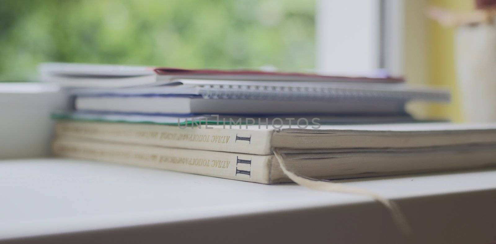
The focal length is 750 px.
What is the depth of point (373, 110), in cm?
67.4
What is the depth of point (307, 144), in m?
0.489
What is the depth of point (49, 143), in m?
0.704
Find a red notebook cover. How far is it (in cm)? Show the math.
Pixel: (272, 75)
Endpoints: (153, 69), (401, 81)
Size in pixels = √((401 − 153)² + (81 − 69)²) = 248 px
True size ≈ 19.8 cm
Distance = focal length × true size ÷ size in pixels = 750 × 19.8 ÷ 248 = 59.9 cm
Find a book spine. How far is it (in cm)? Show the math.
Pixel: (170, 158)
Endpoints: (53, 146), (269, 170)
Size in pixels = √((269 − 53)² + (170 − 146)²) = 217 px
True size ≈ 15.9 cm
Distance = focal length × true size ÷ size in pixels = 750 × 15.9 ÷ 217 = 55.0 cm
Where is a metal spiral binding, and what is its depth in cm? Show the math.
Pixel: (308, 94)
Endpoints: (201, 90), (445, 98)
Size in pixels = √((445 − 201)² + (98 − 90)²) = 244 px
True size ≈ 19.1 cm
Distance = focal length × true size ÷ size in pixels = 750 × 19.1 ÷ 244 = 58.7 cm
